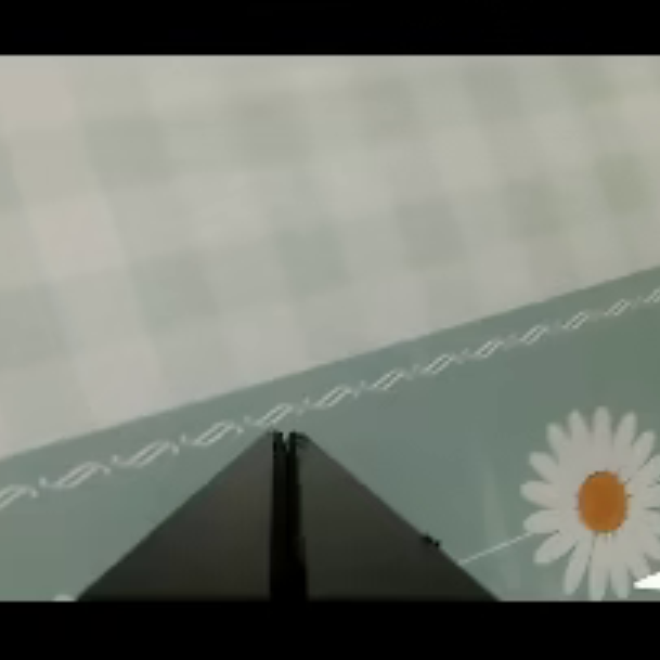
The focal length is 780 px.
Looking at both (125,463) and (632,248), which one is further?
(632,248)

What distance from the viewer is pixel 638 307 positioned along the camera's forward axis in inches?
20.22

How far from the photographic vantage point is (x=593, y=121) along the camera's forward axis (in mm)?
520

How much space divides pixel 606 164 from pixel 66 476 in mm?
385

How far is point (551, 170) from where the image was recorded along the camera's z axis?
499 millimetres

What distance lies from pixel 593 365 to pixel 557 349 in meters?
0.028

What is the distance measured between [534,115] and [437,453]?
22.4cm

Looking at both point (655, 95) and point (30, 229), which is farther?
point (655, 95)

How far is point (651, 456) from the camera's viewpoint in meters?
0.502

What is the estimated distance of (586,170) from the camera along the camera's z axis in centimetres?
51.1

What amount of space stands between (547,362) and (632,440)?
78 mm

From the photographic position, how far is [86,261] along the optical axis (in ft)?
1.243

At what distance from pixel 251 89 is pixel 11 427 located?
0.219m

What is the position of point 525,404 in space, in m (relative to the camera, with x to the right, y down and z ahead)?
(0.116, 0.045, 0.469)

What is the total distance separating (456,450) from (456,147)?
0.180 meters

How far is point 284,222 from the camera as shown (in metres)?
0.423

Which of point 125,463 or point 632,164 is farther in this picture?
point 632,164

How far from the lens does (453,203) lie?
1.530ft

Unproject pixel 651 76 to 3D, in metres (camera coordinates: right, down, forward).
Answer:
(0.221, -0.174, 0.547)

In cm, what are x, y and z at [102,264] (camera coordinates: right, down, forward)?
(-11.2, -3.2, 38.2)

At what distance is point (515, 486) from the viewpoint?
18.10 inches
